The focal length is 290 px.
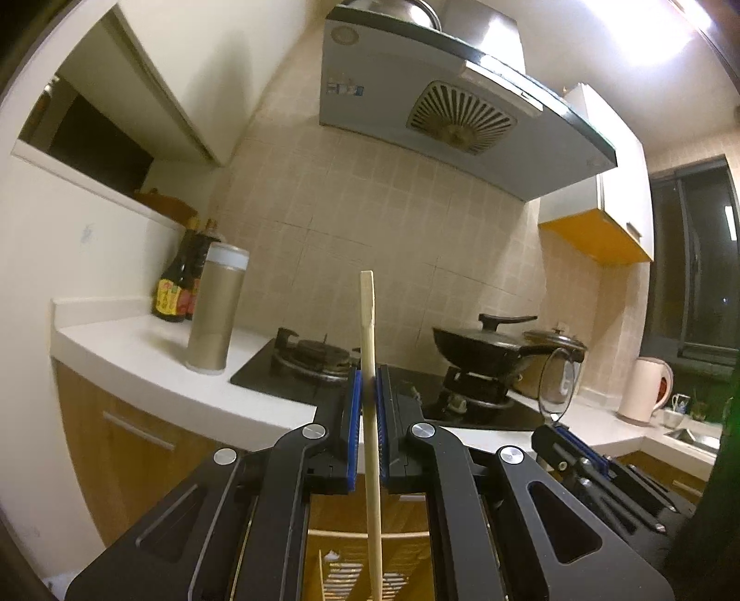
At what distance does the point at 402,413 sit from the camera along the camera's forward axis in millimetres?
90

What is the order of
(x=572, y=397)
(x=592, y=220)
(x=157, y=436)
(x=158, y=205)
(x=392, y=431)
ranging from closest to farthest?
(x=392, y=431) < (x=157, y=436) < (x=158, y=205) < (x=592, y=220) < (x=572, y=397)

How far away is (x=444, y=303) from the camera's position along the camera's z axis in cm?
97.4

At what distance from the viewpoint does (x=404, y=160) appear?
92.7cm

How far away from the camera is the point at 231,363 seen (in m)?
0.475

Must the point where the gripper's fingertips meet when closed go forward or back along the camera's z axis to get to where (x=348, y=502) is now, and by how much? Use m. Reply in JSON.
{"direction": "forward", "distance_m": 0.199}

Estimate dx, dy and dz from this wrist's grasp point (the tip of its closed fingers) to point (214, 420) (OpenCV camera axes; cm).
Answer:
(-19.4, 10.8, 16.7)

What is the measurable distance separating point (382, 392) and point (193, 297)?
72.9 cm

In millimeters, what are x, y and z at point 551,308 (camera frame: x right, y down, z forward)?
(797, 6, 1063)

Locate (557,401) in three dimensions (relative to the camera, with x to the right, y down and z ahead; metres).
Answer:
(0.638, 0.324, 0.777)

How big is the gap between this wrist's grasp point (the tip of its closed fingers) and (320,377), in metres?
0.433

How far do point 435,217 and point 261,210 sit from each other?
1.968 feet

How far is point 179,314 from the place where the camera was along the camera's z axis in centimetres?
60.6

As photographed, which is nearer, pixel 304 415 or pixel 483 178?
pixel 304 415

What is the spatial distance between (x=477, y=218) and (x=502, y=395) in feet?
2.129

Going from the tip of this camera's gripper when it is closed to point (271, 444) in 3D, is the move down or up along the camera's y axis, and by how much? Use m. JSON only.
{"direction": "down", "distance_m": 0.136}

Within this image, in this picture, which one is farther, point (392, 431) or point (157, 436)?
point (157, 436)

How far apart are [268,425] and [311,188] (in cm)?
78.8

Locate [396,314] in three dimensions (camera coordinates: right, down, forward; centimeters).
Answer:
(9.0, 2.4, 94.7)

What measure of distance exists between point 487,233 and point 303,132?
779mm

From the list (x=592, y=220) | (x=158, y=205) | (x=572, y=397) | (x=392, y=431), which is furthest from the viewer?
(x=572, y=397)

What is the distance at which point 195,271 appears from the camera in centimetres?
65.4

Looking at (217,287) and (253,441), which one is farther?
(217,287)

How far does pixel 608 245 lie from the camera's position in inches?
35.33

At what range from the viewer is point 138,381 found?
0.277 metres

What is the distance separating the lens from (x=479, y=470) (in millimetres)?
66

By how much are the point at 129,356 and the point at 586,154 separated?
1.169 m
